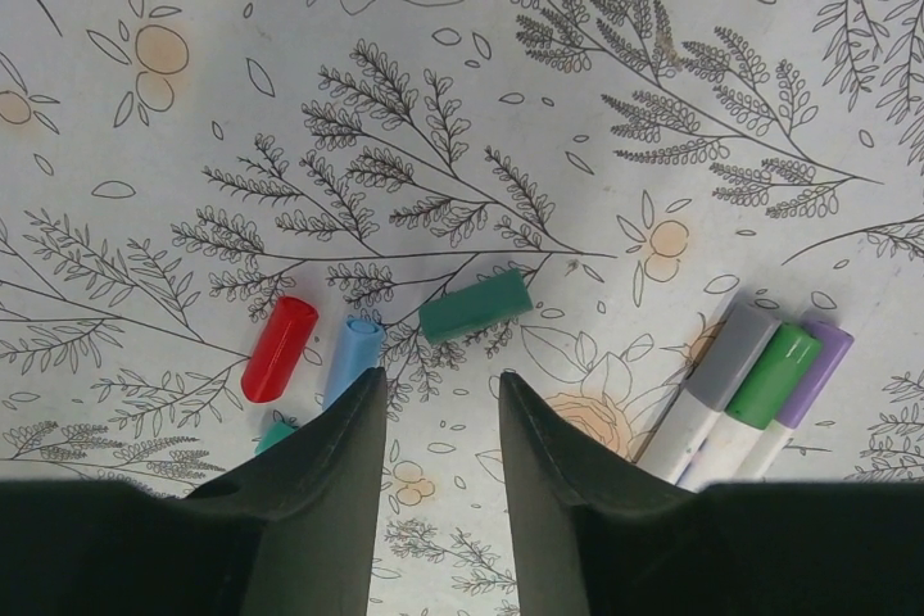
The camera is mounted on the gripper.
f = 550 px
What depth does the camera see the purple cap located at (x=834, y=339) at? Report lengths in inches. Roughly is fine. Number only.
6

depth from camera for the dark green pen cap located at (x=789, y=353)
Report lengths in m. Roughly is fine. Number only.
0.15

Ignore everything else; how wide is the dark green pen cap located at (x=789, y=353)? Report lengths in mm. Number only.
13

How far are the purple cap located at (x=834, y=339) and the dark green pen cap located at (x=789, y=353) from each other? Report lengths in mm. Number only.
13

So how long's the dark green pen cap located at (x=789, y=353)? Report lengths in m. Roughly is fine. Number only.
0.03

